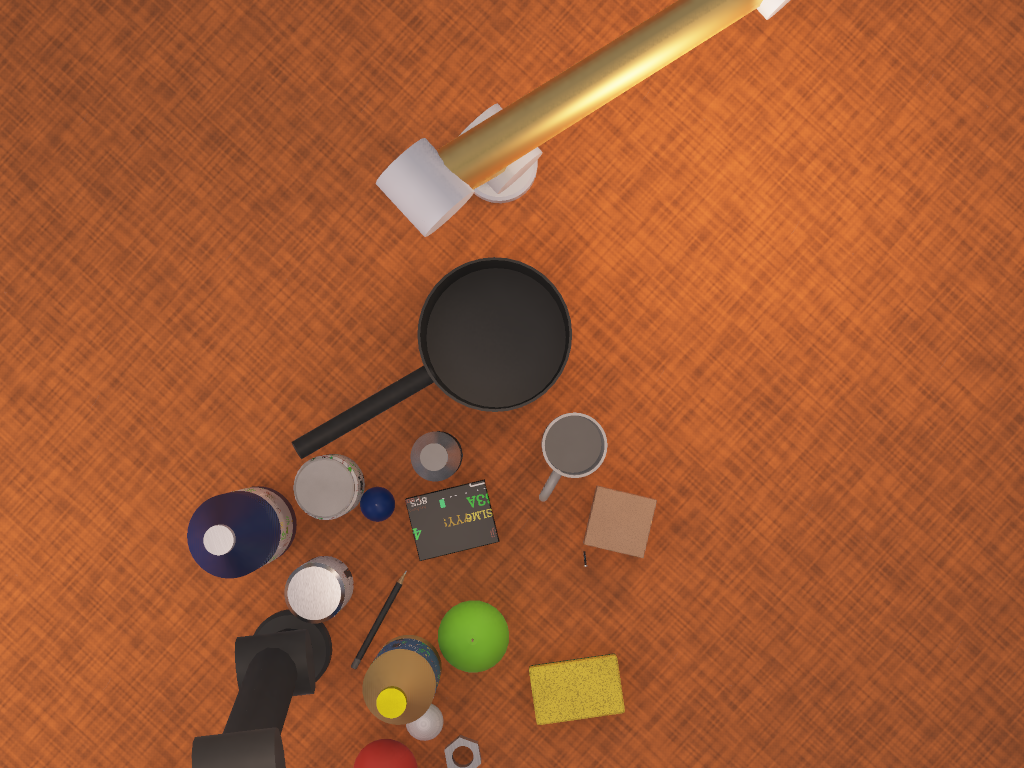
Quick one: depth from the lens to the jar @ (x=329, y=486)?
8 ft
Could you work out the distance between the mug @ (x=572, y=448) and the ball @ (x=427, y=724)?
1 ft
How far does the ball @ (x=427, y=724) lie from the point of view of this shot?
8 ft
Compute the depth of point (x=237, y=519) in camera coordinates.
7 ft
